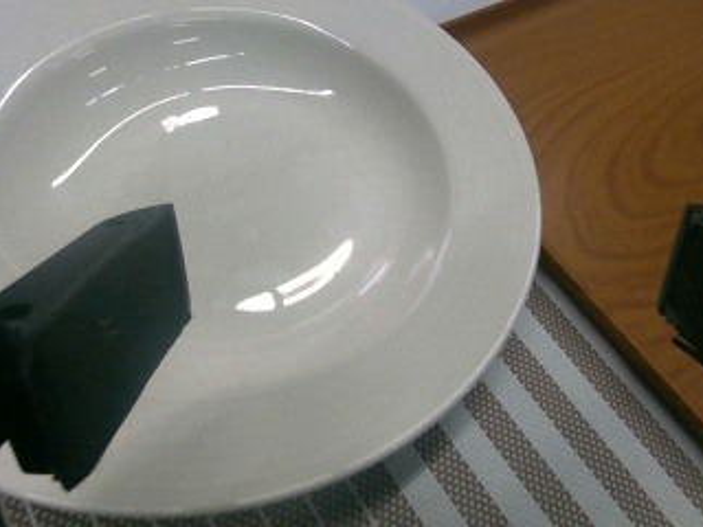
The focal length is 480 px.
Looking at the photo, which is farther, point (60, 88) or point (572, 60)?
point (572, 60)

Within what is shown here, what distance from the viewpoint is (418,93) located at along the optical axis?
0.624 ft

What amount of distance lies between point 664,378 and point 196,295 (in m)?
0.167

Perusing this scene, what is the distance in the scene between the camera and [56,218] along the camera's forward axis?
0.562 ft

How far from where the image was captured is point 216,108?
0.201 meters

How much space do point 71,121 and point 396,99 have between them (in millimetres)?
122

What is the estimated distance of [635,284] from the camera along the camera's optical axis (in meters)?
0.186

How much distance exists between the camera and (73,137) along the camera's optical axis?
182 millimetres

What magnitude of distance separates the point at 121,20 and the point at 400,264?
0.143 metres

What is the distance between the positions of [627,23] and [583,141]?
0.108 meters

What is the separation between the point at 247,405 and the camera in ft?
0.424

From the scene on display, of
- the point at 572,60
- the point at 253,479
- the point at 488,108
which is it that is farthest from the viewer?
the point at 572,60

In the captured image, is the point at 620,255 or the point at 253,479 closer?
the point at 253,479

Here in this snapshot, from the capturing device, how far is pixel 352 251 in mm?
178

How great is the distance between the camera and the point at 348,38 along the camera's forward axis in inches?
7.87

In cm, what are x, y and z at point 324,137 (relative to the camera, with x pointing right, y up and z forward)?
(-1.1, 5.3, 20.0)

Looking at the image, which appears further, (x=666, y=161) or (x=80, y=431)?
(x=666, y=161)

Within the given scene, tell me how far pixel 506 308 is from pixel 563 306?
54mm

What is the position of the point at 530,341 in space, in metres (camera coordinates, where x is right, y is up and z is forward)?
(0.067, -0.029, 0.174)

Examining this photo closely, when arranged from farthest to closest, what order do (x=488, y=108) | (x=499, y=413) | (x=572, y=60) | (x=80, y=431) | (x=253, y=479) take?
(x=572, y=60) → (x=488, y=108) → (x=499, y=413) → (x=253, y=479) → (x=80, y=431)

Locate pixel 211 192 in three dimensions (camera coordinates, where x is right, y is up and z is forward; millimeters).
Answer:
(-52, 27, 185)

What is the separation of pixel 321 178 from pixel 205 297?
0.064 m

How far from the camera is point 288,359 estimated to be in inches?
5.96
